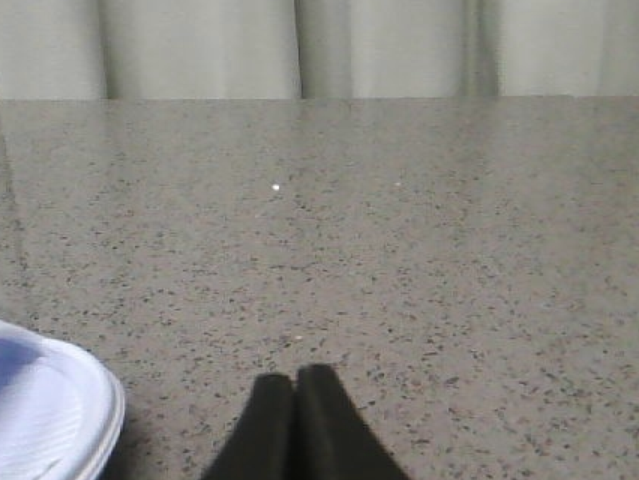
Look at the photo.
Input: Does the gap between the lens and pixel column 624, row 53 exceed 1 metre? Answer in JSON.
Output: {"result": false}
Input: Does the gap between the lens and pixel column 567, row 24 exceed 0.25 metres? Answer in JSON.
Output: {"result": true}
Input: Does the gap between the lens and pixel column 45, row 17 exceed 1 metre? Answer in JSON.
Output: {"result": false}
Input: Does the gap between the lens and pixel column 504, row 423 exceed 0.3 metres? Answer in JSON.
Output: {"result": false}
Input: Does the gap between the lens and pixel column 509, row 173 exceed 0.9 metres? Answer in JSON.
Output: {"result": false}
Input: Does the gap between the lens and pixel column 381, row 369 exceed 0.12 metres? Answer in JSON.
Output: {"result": true}
